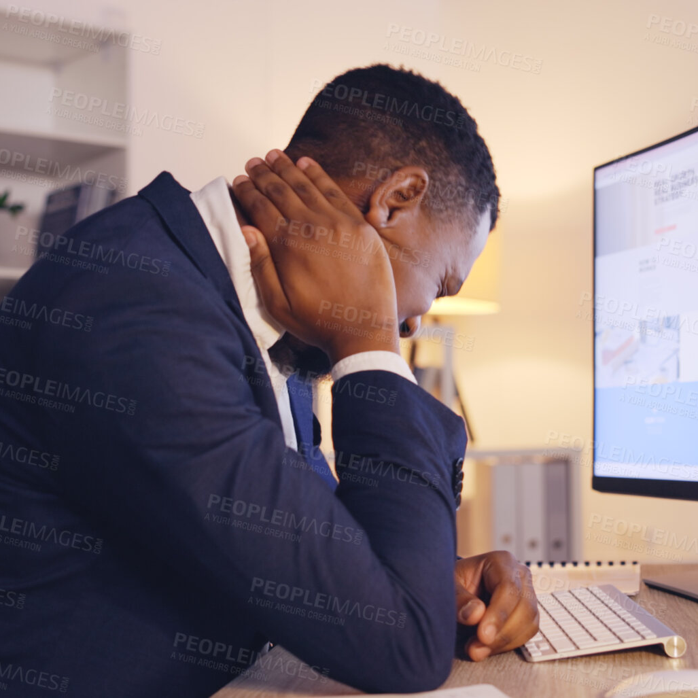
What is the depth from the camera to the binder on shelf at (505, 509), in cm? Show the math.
Opposite edges: (505, 462), (506, 550)
Actual span across the view ≈ 27.4 cm
Span in the image = √((506 - 505)² + (550 - 462)²) = 88 px
Focal length ≈ 870 px
Distance from the camera = focal length · actual span / span in the image = 870 · 27.4 / 88 = 270.9 cm
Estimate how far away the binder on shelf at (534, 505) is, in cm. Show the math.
Opposite edges: (532, 462), (532, 561)
Actual span across the view ≈ 30.8 cm
Span in the image = 561 - 462 = 99 px
Distance from the camera = focal length · actual span / span in the image = 870 · 30.8 / 99 = 270.7 cm
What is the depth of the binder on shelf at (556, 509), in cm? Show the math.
Opposite edges: (557, 458), (558, 561)
Actual span across the view ≈ 32.4 cm
Span in the image = √((558 - 557)² + (561 - 458)²) = 103 px
Distance from the camera = focal length · actual span / span in the image = 870 · 32.4 / 103 = 273.7 cm
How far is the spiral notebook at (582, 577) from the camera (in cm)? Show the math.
Opposite edges: (532, 578), (640, 578)
Actual span across the view ≈ 13.0 cm
Span in the image = 640 - 532 = 108 px
Distance from the camera = focal length · actual span / span in the image = 870 · 13.0 / 108 = 104.7 cm
